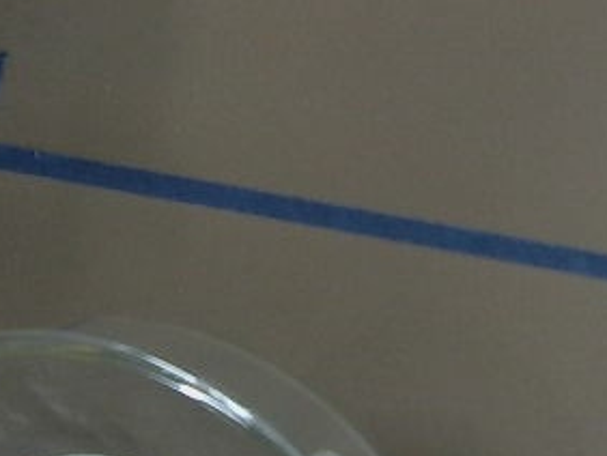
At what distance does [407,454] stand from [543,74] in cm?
15.6

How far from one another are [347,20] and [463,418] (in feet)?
0.525

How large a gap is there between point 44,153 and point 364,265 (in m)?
0.129

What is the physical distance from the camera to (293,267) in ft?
1.254

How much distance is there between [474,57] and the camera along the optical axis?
15.39 inches

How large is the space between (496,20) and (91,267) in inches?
7.27

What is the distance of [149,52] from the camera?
39.2cm

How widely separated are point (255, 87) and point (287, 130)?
21 millimetres

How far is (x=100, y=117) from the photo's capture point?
39.0cm

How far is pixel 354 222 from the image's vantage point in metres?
0.384

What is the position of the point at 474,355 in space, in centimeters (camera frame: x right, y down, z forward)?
(6.5, 4.8, 37.8)

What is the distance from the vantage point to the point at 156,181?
15.20 inches

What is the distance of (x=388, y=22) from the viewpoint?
1.289 ft

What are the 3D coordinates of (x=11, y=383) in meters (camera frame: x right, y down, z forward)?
(-0.080, 0.043, 0.288)

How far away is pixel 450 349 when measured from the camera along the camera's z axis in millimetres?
378

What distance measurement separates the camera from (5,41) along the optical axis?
0.394 metres

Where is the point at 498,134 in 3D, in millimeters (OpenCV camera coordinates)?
(77, -37, 387)

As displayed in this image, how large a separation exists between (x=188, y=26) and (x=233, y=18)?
0.018 meters
